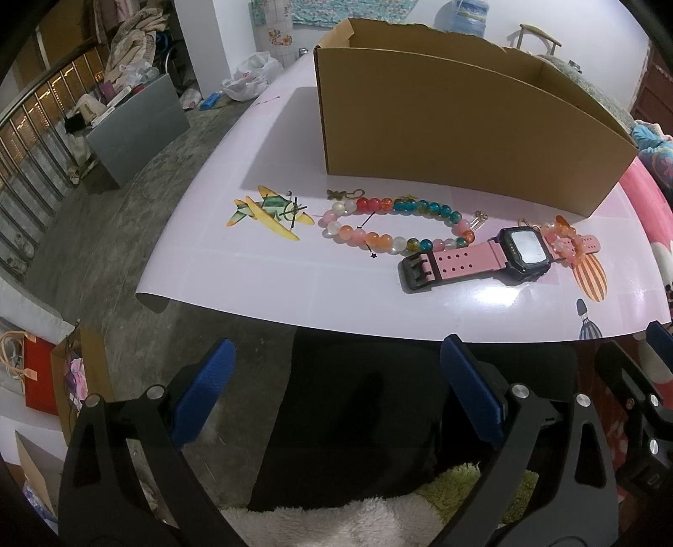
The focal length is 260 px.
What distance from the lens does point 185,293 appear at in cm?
16.5

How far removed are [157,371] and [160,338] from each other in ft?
0.344

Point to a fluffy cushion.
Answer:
(358, 513)

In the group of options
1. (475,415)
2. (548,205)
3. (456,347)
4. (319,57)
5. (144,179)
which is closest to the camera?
(475,415)

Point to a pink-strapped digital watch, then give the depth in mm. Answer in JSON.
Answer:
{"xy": [505, 253], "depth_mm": 157}

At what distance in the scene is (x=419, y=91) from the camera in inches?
5.18

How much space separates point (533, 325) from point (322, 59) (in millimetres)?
227

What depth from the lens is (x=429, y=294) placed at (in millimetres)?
159

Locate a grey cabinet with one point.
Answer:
[135, 126]

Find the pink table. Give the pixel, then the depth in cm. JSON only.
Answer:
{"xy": [261, 269], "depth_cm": 17.2}

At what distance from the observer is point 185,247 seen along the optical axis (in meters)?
0.185

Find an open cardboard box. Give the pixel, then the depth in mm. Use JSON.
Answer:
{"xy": [463, 126], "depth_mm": 147}

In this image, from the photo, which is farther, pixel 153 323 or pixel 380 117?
pixel 153 323

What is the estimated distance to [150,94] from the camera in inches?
32.42

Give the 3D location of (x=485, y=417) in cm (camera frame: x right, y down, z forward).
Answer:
(4.8, 4.9, 6.4)

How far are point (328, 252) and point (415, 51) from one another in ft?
1.009

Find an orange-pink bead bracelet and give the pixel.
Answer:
[566, 240]

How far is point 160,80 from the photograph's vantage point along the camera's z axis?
2.682 feet

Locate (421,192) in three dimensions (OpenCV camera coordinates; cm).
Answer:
(6.9, -6.2, 20.1)

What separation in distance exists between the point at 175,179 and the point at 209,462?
3.613ft

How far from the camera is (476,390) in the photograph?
7.4cm

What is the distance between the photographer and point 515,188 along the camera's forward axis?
0.186 metres
